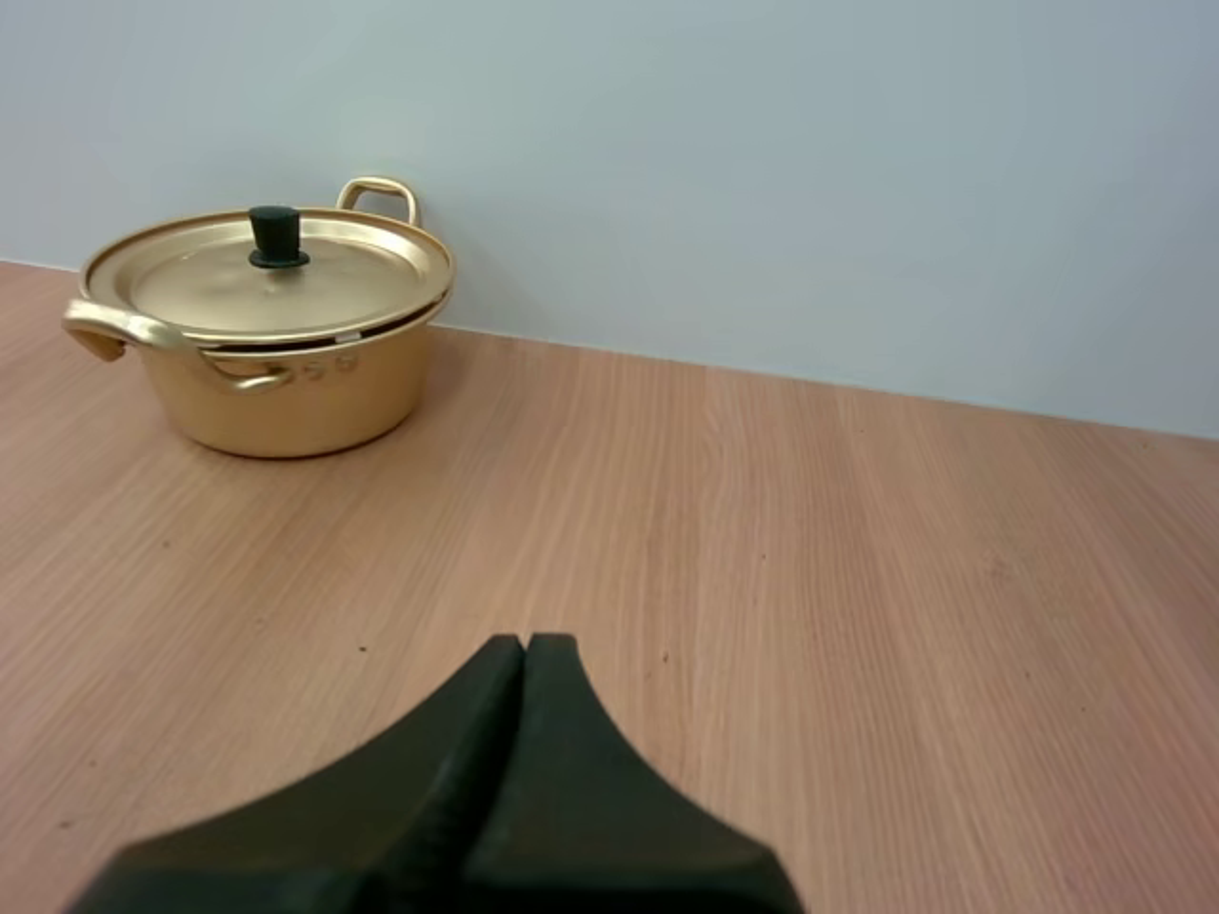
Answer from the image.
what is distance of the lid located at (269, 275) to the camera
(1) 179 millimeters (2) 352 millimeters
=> (2)
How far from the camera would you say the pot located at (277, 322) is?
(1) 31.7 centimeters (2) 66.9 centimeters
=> (1)
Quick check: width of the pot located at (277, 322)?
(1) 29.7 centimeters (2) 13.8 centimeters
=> (2)
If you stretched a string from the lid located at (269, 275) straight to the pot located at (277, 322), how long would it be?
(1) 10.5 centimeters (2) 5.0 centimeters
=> (2)
